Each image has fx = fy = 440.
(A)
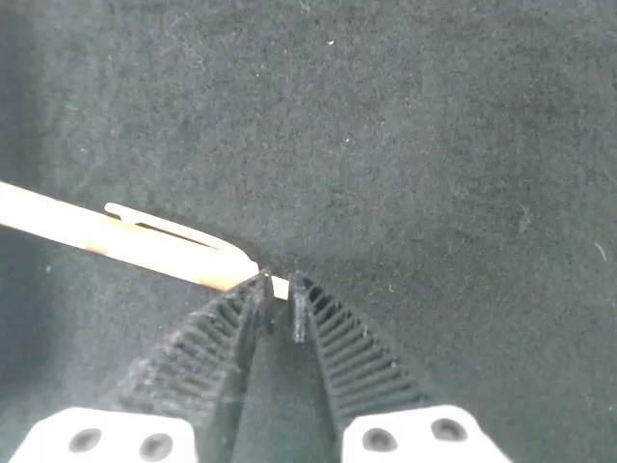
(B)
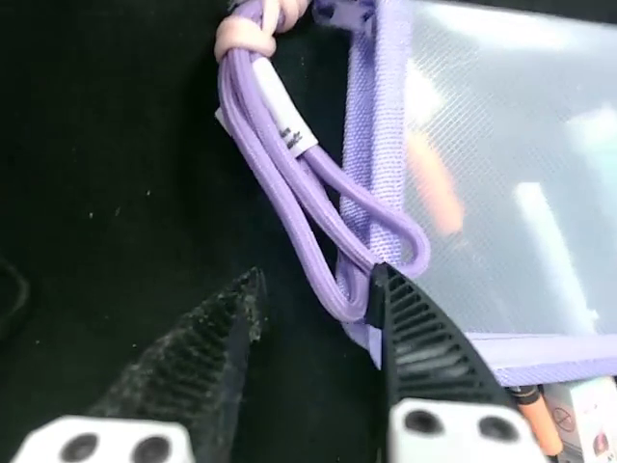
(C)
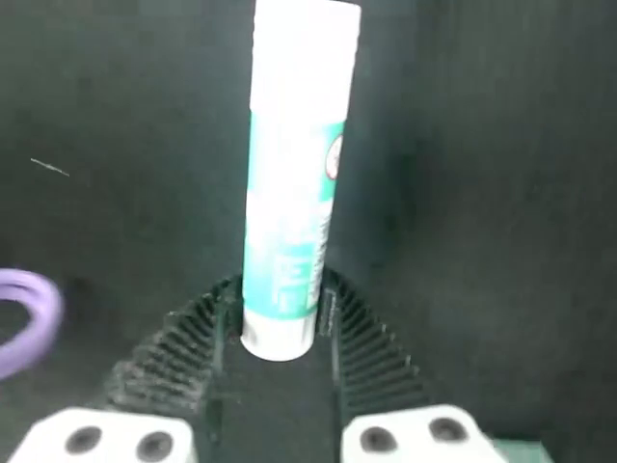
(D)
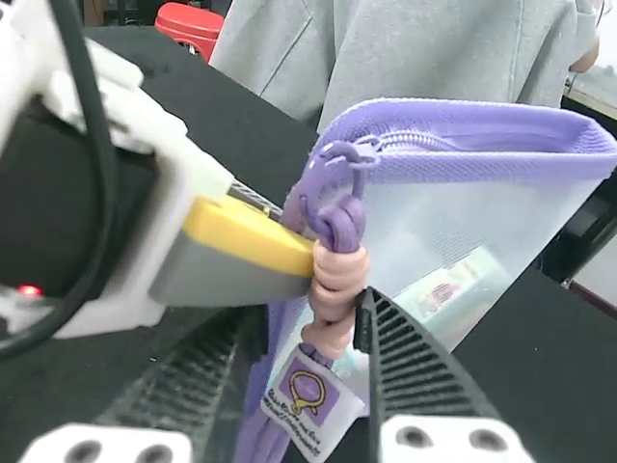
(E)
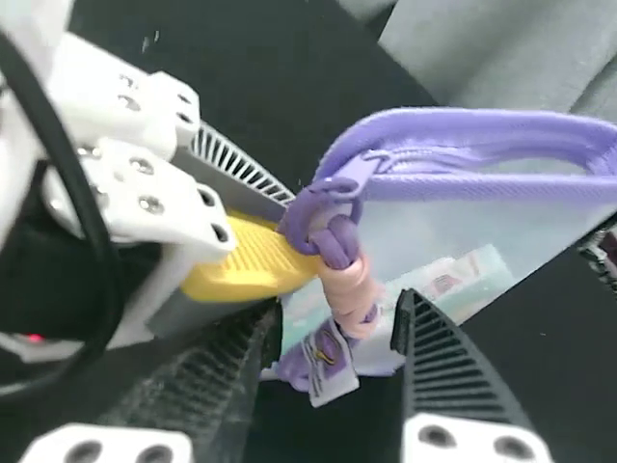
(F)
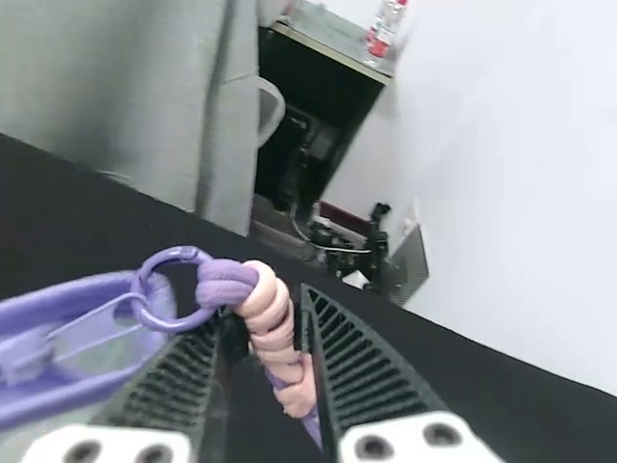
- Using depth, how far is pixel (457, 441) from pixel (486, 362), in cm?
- approx 42.4cm
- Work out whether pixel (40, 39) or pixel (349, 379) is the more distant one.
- I'd go with pixel (40, 39).
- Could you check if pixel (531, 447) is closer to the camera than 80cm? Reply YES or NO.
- YES
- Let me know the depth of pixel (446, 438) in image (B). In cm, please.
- Looks like 7.3cm.
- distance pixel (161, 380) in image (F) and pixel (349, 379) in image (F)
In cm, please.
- Around 3.7cm.
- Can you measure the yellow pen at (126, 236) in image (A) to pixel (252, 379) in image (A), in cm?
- Estimated: 5.6cm.
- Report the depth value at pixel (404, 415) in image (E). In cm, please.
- 8.0cm, roughly.
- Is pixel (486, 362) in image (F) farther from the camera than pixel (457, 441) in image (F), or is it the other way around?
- That's pixel (486, 362) in image (F).
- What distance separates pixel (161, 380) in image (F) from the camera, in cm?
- 8.6cm, roughly.
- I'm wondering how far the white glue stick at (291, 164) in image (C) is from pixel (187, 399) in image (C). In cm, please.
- It's about 5.6cm.
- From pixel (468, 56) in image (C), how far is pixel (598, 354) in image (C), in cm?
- They're about 12.8cm apart.
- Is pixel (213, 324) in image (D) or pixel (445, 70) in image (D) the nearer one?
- Looks like pixel (213, 324) in image (D).
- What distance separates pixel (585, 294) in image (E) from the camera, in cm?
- Approximately 39.9cm.
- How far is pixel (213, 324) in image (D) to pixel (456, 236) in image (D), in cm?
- Roughly 12.7cm.
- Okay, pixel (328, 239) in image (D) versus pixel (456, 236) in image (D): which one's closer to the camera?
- Pretty sure it's pixel (328, 239) in image (D).
